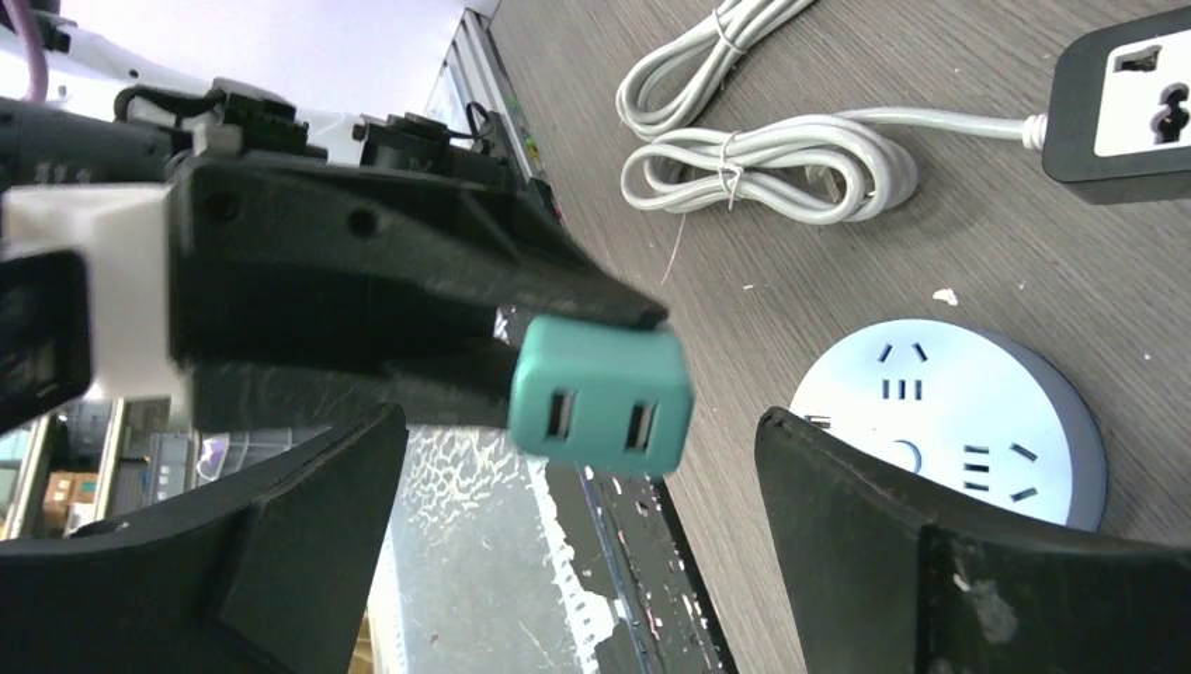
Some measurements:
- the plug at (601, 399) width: 39 mm
